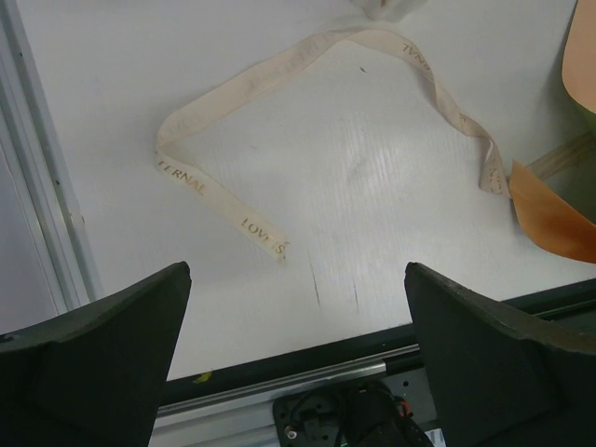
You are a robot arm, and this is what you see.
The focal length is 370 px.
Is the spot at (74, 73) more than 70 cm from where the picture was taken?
nope

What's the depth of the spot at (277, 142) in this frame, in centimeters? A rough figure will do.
approximately 36 cm

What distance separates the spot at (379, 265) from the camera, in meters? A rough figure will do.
approximately 0.40 m

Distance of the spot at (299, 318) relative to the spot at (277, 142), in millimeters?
approximately 179 mm

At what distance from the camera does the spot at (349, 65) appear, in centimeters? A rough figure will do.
approximately 36 cm

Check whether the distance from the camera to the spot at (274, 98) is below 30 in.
yep

